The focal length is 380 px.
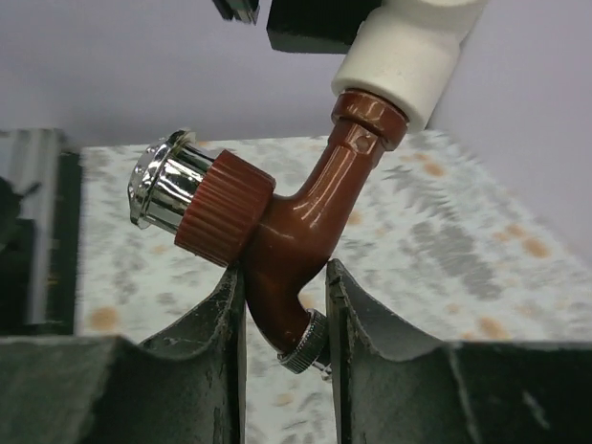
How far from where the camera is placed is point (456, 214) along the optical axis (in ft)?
2.075

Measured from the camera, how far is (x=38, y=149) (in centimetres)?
54.7

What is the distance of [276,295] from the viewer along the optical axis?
130 millimetres

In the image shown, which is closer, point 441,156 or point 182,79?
point 182,79

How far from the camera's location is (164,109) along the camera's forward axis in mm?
640

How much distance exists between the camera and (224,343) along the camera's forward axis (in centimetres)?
7.6

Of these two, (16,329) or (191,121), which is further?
(191,121)

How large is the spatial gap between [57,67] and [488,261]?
0.699 m

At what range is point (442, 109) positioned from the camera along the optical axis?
2.696ft

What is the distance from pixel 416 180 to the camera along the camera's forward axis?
68.4cm

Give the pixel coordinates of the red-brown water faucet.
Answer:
(308, 219)

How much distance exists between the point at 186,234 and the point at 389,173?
60.3 cm

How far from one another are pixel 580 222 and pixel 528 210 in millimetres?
89

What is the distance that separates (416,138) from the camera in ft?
2.623

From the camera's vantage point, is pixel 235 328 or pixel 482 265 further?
pixel 482 265

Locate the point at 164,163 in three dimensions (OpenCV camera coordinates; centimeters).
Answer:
(-4.3, -1.9, 12.1)

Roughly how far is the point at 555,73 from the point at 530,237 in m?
0.268

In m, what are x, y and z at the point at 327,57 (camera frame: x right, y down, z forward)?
(0.057, -0.293, 0.670)
